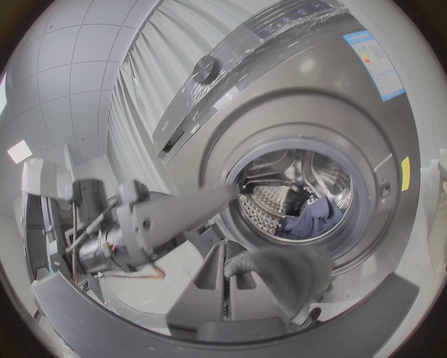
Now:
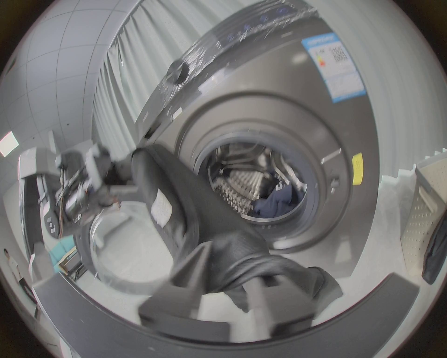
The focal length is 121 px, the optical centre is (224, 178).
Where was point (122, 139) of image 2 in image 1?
[138, 155]
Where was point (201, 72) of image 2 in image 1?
[237, 68]
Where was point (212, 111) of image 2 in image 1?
[249, 114]
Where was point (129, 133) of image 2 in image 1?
[145, 149]
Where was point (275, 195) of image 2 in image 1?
[309, 211]
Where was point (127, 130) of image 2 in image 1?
[143, 145]
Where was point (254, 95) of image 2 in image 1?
[302, 94]
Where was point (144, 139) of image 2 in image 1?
[163, 153]
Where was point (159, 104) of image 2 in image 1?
[182, 110]
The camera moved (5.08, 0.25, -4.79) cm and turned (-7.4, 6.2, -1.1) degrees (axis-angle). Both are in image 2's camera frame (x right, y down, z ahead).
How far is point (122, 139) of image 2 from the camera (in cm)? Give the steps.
Same point in image 1: (138, 155)
Lens distortion: too large to triangulate
Depth by eye ≈ 119.7 cm
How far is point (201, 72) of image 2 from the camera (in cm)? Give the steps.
Same point in image 1: (237, 68)
Lens distortion: too large to triangulate
Depth by eye ≈ 18.3 cm
